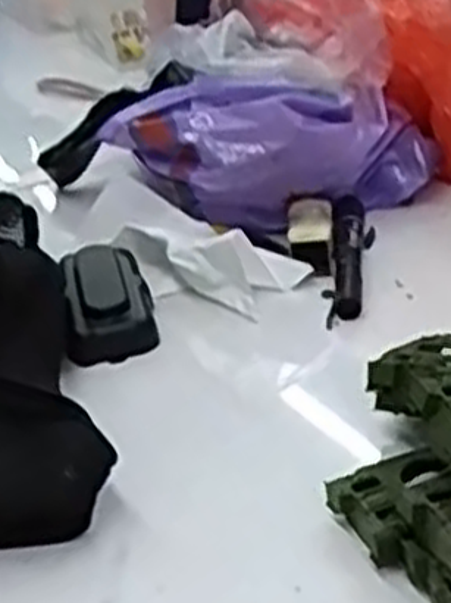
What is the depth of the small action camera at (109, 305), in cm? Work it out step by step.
Opposite edges: (110, 245), (111, 363)
Real span ~ 7.0 cm
Apparent span = sqrt((111 - 110)**2 + (363 - 245)**2) = 118 px
Focal length ~ 1080 px
Depth = focal length * real span / apparent span = 1080 * 7.0 / 118 = 64.1 cm
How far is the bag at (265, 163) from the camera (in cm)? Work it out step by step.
Opposite edges: (97, 137), (432, 173)
Real span ~ 22.7 cm
Apparent span = sqrt((432 - 97)**2 + (173 - 137)**2) = 337 px
Depth = focal length * real span / apparent span = 1080 * 22.7 / 337 = 72.7 cm
